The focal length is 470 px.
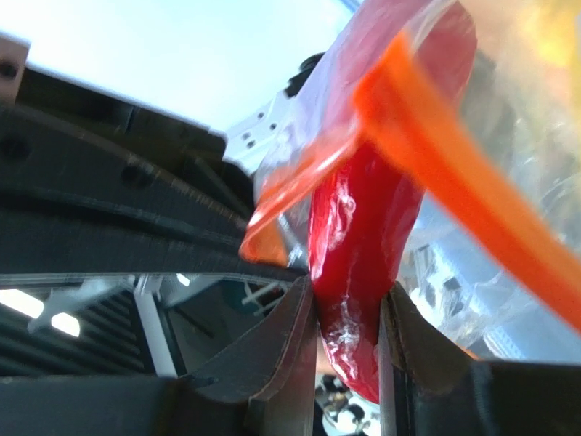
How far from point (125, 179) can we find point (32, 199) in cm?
2.6

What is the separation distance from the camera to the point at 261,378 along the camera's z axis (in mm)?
71

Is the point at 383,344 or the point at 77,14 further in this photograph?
the point at 77,14

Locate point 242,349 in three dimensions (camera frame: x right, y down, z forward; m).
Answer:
(-0.009, 0.024, 0.087)

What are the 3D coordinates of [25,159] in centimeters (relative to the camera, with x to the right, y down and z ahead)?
(-7.3, -1.6, 13.9)

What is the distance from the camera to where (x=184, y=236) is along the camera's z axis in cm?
16.2

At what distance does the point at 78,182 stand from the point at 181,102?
0.686 metres

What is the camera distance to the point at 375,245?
11.0cm

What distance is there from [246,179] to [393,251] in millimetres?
102

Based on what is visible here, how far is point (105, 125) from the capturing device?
0.558 ft

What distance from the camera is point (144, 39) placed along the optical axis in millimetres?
710

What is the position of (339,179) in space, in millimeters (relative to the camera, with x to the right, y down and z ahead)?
(11, -9, 104)

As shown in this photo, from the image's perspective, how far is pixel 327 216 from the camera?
0.364 feet

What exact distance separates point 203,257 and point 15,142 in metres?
0.063

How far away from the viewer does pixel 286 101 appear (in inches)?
19.88

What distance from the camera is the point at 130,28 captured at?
0.693m

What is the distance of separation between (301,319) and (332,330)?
23 mm

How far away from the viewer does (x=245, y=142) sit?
51.3 centimetres

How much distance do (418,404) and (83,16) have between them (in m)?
0.732

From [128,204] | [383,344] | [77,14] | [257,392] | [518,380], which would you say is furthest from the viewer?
[77,14]

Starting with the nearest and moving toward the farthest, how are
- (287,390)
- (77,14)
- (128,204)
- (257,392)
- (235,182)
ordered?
(257,392)
(287,390)
(128,204)
(235,182)
(77,14)

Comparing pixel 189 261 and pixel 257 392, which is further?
pixel 189 261
